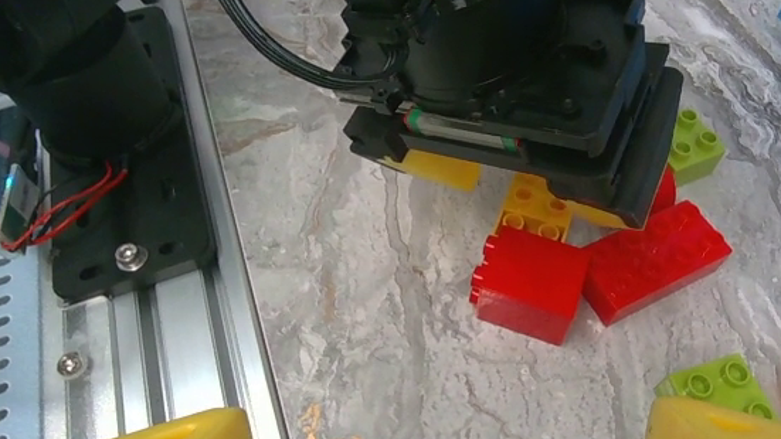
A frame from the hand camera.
Would a person facing the camera see the green lego at pixel (x=726, y=383) to the left of the red lego at pixel (x=527, y=283)? -> yes
If the image were flipped left-to-right, on which side of the red lego at pixel (x=527, y=283) would the green lego at pixel (x=726, y=383) be, right or left? -> left
